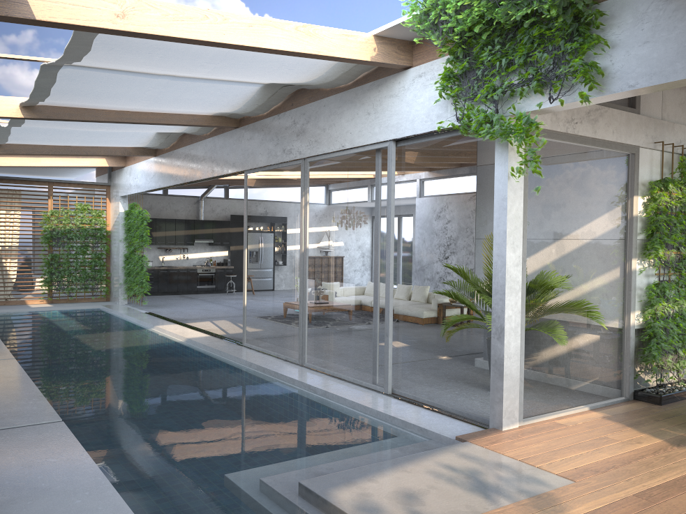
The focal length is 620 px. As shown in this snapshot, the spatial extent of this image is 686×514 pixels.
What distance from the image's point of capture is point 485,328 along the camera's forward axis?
5.62 meters

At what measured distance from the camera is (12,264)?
15769mm

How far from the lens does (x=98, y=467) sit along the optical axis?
438 centimetres

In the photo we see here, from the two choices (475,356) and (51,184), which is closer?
(475,356)

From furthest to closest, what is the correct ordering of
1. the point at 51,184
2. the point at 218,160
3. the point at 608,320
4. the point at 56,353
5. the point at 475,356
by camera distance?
1. the point at 51,184
2. the point at 218,160
3. the point at 56,353
4. the point at 608,320
5. the point at 475,356

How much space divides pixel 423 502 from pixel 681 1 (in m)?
3.65

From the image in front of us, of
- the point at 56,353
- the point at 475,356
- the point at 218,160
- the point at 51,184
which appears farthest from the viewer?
the point at 51,184

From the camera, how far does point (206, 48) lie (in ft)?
19.2

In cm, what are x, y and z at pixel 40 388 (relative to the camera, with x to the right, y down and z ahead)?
(-342, 148, 702)

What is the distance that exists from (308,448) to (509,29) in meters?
3.84

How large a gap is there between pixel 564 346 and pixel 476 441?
1.46 m

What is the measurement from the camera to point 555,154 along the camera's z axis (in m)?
5.72

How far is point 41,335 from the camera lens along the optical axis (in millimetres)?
10821

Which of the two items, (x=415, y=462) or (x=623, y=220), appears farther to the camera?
(x=623, y=220)

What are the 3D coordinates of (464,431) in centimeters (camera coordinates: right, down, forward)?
(106, 152, 540)

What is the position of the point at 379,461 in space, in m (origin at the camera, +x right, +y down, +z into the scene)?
(0.28, 1.59, 4.80)

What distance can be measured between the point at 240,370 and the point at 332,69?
3980 mm

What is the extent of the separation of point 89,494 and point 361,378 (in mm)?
3638

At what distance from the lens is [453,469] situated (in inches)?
174

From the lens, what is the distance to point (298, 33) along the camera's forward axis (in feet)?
18.3

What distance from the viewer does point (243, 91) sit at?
8124 millimetres

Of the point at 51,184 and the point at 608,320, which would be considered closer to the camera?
the point at 608,320

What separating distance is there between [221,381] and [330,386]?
1.41 m
